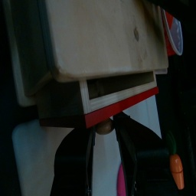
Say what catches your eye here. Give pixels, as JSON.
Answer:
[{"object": "wooden box", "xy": [92, 39]}, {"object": "small round drawer knob", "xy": [102, 128]}]

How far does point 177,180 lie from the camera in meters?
0.315
